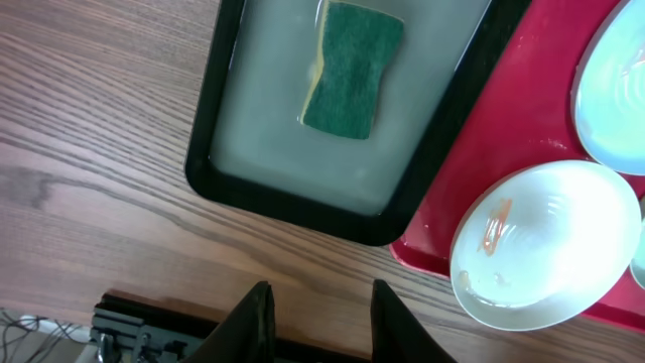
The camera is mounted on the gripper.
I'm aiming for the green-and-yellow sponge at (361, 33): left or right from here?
Hmm, right.
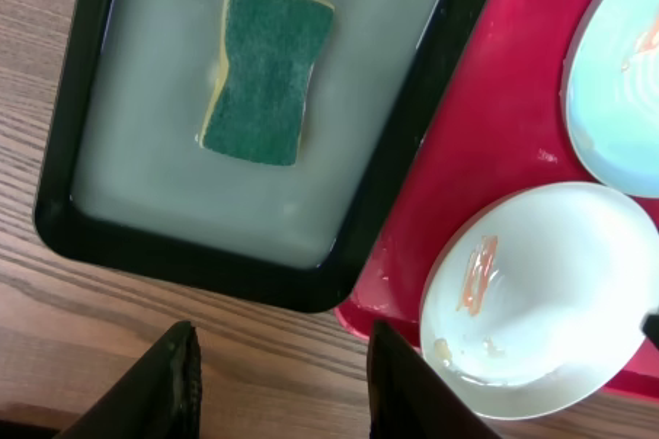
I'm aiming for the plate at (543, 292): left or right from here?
Hmm, right.
